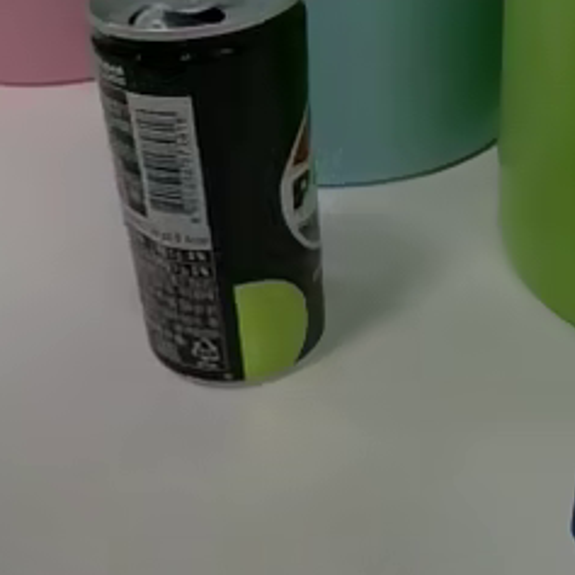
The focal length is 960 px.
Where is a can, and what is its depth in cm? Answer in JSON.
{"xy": [209, 168], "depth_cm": 21.9}
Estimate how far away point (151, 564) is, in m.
0.214
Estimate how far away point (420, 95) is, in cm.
32.2
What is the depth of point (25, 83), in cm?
44.3
